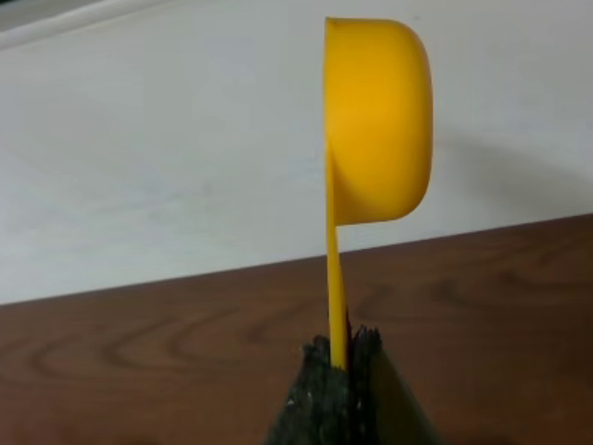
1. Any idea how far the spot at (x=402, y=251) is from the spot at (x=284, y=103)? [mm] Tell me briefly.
distance from the spot at (x=402, y=251) to the spot at (x=284, y=103) is roughly 245 mm
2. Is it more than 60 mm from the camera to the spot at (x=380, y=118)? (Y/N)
Y
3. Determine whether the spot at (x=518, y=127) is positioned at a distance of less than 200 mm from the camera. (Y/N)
N
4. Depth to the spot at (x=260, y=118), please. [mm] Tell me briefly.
In camera coordinates, the spot at (x=260, y=118) has a depth of 506 mm.
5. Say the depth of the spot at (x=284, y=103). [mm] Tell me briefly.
The spot at (x=284, y=103) has a depth from the camera of 493 mm.
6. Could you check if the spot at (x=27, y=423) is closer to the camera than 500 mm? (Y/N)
N
